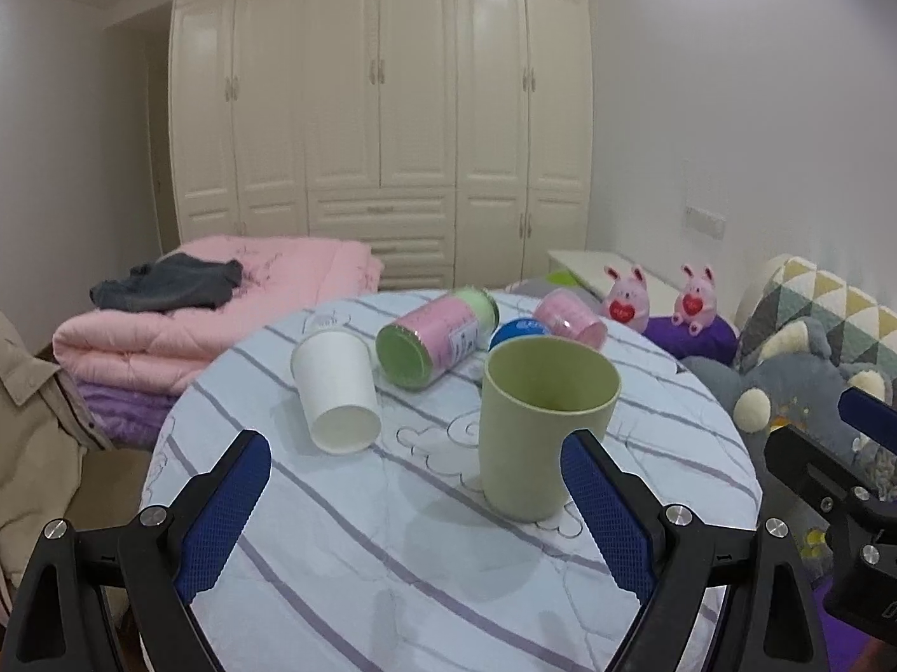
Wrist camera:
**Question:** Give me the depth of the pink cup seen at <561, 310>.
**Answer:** The pink cup seen at <561, 310> sits about 400 millimetres away.

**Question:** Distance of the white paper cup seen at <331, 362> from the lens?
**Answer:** Estimated at 297 millimetres.

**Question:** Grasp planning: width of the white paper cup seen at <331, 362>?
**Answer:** It measures about 58 millimetres.

